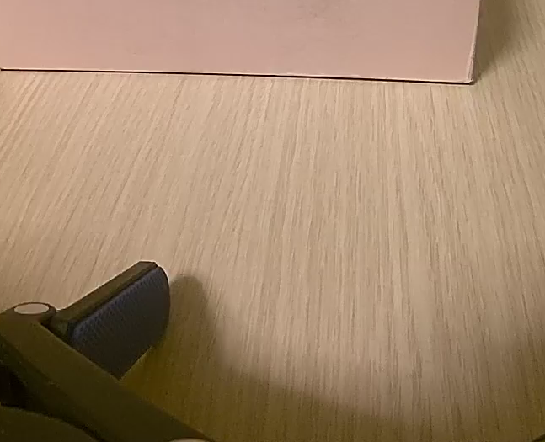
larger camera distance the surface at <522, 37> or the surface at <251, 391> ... the surface at <522, 37>
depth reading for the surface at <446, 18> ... 17.9cm
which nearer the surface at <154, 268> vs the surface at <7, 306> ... the surface at <154, 268>
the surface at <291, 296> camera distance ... 16.0cm
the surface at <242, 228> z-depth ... 17.8cm
